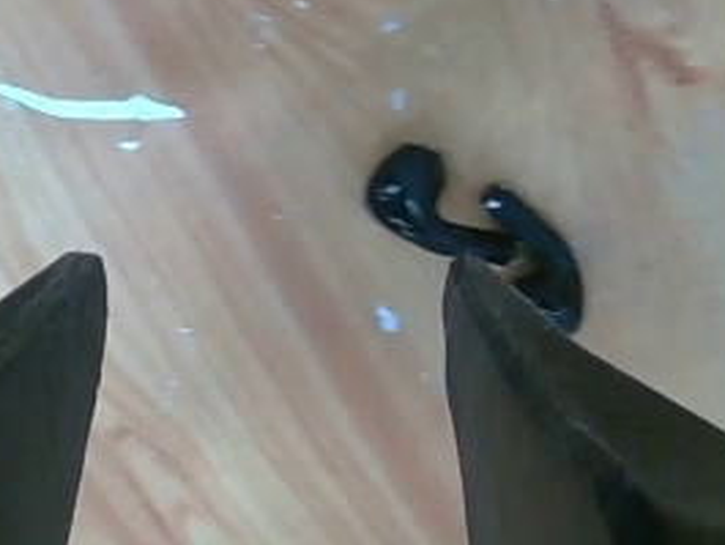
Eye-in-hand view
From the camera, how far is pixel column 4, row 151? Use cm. 19.5 cm.
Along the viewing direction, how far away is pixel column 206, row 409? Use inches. 8.9 in.
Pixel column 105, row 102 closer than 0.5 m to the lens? Yes.
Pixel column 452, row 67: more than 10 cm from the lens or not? Yes.
